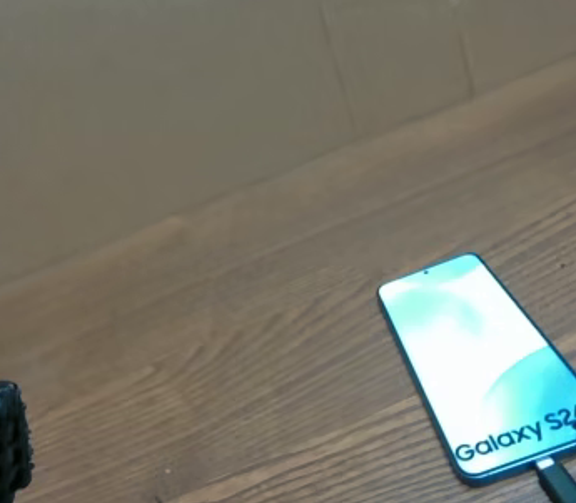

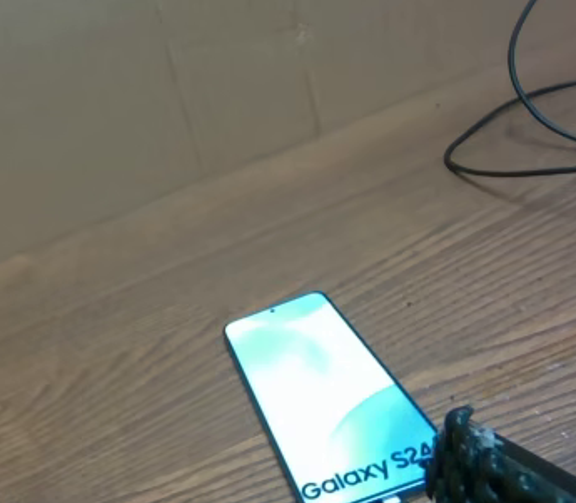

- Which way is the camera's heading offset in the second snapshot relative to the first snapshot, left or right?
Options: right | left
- right
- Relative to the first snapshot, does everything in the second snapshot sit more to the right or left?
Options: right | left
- left
